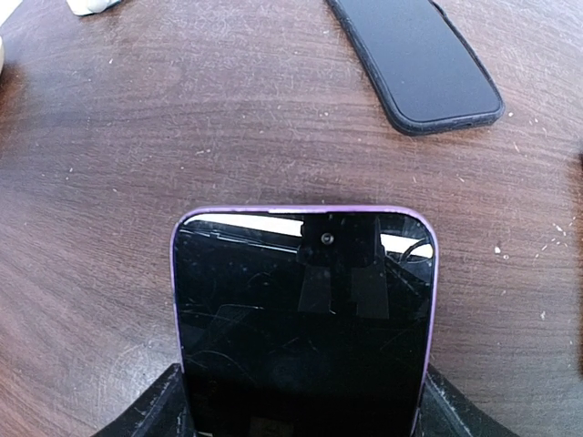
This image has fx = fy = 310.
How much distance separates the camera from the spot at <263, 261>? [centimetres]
7.5 centimetres
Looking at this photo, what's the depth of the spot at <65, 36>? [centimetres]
21.2 centimetres
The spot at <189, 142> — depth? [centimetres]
15.6 centimetres
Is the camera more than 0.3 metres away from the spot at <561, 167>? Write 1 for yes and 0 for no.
0
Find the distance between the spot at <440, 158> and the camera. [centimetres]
14.5 centimetres
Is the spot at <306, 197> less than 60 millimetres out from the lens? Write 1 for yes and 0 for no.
0
